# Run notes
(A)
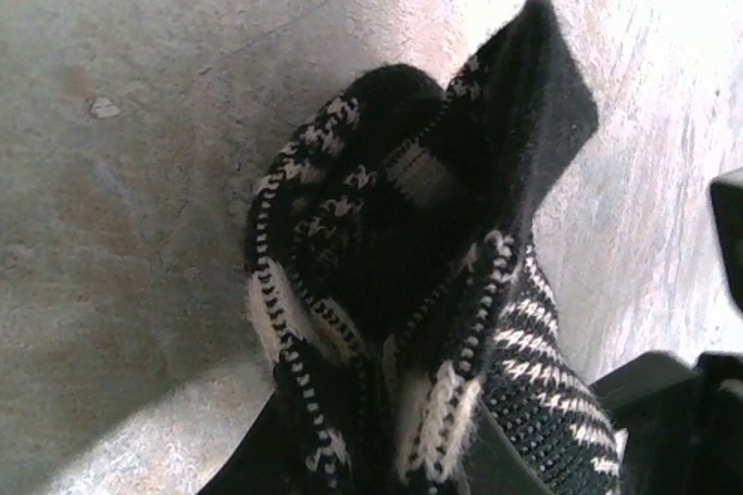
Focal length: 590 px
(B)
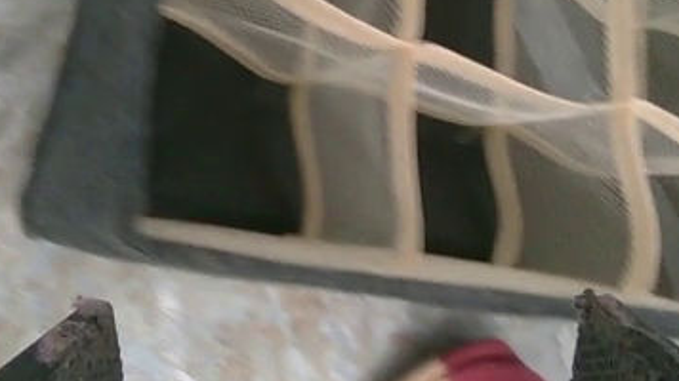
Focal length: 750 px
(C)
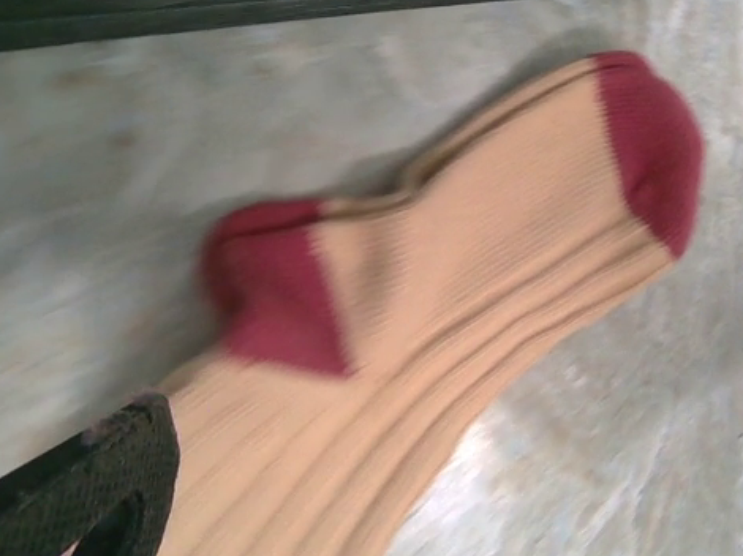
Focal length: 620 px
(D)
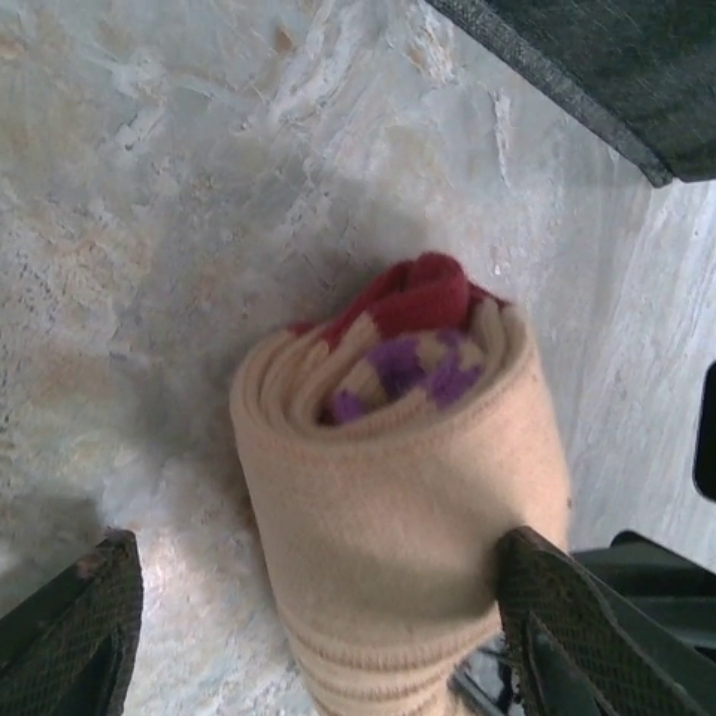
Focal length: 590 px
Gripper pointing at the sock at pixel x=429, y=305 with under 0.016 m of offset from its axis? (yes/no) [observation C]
no
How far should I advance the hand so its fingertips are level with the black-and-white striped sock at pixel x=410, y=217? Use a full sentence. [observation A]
The forward offset of the black-and-white striped sock at pixel x=410, y=217 from the gripper's fingertips along the gripper's pointing direction is 0.008 m.
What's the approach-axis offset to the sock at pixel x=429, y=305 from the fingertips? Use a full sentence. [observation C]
Depth-wise, along the approach, the sock at pixel x=429, y=305 lies in front of the fingers by 0.080 m.
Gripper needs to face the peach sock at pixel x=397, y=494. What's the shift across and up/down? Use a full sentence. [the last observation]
Lining the jaws up with the peach sock at pixel x=397, y=494 requires a translation of 0.012 m to the right and 0.013 m up.
